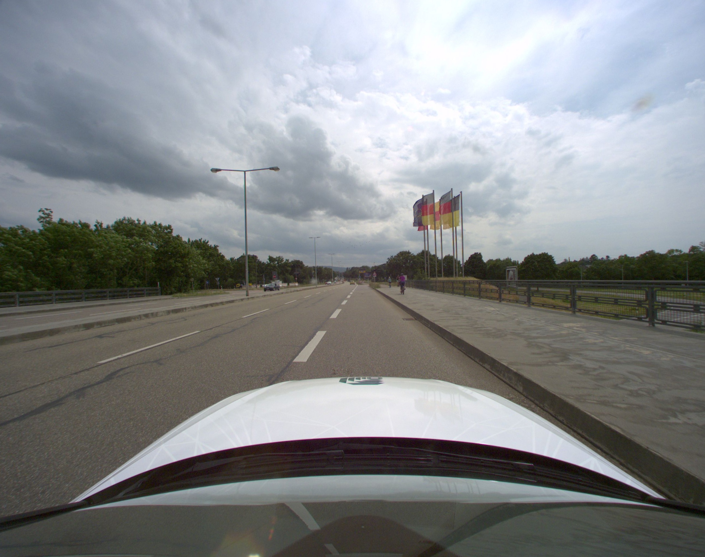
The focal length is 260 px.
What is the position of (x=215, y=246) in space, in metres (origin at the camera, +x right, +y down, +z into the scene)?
(-40.78, -8.69, 75.96)

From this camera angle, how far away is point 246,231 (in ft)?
69.5

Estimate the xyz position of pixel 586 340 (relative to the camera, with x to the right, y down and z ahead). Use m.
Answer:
(4.52, 1.23, 5.20)

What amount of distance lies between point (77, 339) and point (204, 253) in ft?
238

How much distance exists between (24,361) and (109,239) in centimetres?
2943

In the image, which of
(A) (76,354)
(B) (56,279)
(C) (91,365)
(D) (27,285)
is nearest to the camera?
(C) (91,365)

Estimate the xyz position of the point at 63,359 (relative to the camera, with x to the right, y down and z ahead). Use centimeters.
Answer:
(-581, 161, 521)

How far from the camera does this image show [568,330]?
19.9 ft

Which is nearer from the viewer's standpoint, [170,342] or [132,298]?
[170,342]

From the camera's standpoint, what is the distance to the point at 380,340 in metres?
6.64

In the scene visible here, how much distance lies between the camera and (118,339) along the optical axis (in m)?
6.95

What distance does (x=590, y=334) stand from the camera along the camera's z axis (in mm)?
5598

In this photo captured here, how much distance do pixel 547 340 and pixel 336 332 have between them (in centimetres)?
513

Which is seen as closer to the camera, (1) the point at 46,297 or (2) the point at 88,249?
(1) the point at 46,297

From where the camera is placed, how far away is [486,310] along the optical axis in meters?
9.90

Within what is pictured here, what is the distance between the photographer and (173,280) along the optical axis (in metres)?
36.5

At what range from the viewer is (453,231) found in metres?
54.9

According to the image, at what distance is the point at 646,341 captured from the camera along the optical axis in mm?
4930

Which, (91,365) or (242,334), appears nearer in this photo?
(91,365)

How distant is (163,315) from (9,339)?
4.91 m

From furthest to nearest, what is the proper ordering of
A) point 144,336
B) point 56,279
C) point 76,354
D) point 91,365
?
point 56,279 → point 144,336 → point 76,354 → point 91,365

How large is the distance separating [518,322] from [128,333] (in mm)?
11321

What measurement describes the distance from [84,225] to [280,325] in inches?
1204
